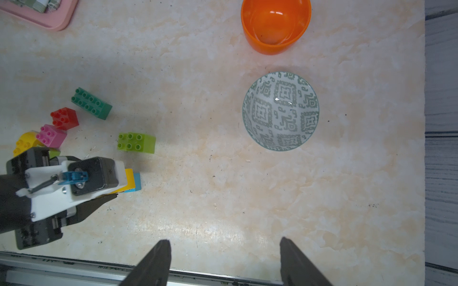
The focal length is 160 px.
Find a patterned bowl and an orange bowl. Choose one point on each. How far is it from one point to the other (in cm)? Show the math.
Patterned bowl: at (280, 111), depth ≈ 28.1 cm
Orange bowl: at (275, 22), depth ≈ 28.5 cm
Difference in the image plane ≈ 14.8 cm
Depth difference = 28.5 − 28.1 = 0.4 cm
Distance = √(difference in the image plane² + depth difference²) = √(14.8² + 0.4²) = 14.8 cm
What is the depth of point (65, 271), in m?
0.31
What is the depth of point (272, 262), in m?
0.29
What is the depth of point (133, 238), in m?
0.31
